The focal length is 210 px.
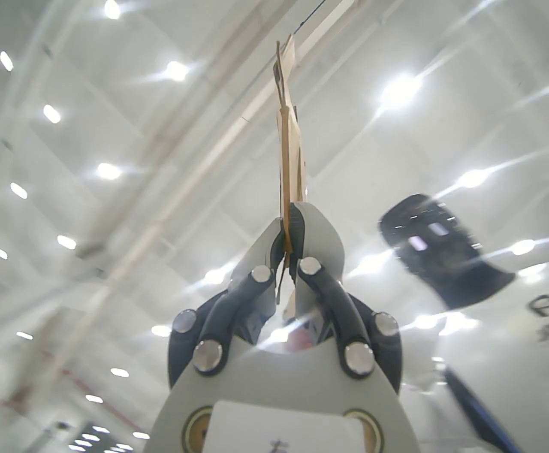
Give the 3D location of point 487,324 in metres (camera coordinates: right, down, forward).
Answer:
(3.070, 1.629, 2.811)

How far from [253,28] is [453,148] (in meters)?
4.042

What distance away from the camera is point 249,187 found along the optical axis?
4211 mm

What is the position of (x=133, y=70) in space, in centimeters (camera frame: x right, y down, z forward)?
(-240.7, -237.4, 319.5)

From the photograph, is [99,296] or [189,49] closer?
[189,49]

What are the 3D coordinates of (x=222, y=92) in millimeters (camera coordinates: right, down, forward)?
(-1063, -2321, 3859)

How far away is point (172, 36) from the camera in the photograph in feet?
10.281

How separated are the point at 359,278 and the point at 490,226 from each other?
251.0cm

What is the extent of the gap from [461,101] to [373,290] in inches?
137.73

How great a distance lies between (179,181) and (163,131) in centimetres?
101.6

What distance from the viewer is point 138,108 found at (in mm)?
3557

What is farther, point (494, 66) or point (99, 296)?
point (99, 296)

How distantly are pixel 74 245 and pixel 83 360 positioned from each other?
306.5 cm

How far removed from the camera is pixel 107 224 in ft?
15.069

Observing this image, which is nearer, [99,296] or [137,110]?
[137,110]

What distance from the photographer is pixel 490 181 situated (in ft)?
11.053

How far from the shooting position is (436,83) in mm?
3245

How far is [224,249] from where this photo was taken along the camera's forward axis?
14.615 feet

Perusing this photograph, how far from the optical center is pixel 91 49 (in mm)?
2825

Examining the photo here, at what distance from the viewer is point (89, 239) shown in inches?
179.46

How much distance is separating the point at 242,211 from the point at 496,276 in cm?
409.2
